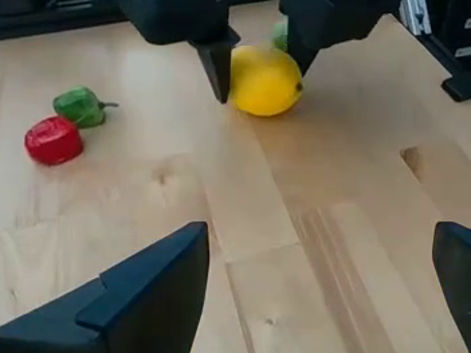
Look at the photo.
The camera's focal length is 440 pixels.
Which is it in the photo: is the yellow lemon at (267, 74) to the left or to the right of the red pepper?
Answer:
right
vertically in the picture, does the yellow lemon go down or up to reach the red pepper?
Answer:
down
